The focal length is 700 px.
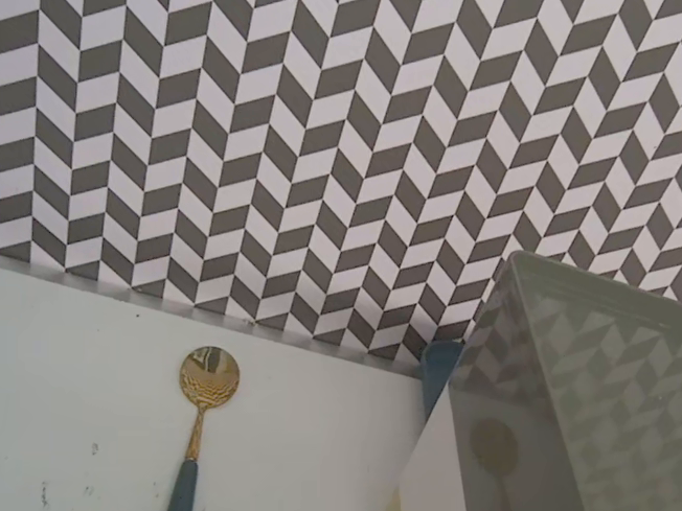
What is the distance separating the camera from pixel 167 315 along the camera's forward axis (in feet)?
1.838

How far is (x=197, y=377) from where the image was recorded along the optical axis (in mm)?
496

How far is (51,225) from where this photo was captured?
1.827ft

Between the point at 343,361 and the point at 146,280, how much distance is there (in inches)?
6.73

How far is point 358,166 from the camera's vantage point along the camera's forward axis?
538 mm

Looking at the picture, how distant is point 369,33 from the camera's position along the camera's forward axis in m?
0.494

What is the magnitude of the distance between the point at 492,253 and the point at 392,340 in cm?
11.2

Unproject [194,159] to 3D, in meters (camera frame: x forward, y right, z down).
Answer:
(0.533, -0.103, -0.060)

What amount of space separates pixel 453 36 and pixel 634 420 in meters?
0.308

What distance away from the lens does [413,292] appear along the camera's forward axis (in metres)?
0.589

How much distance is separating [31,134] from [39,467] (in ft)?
0.744

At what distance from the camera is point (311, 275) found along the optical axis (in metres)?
0.580

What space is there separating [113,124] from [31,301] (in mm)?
135

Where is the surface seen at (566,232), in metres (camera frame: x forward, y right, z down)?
(0.564, 0.184, -0.013)

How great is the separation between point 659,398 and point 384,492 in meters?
0.254

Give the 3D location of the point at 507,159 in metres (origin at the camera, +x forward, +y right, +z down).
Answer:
(0.535, 0.128, -0.063)

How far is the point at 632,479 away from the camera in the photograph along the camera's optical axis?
0.229 metres

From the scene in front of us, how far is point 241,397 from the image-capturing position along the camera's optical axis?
20.18 inches
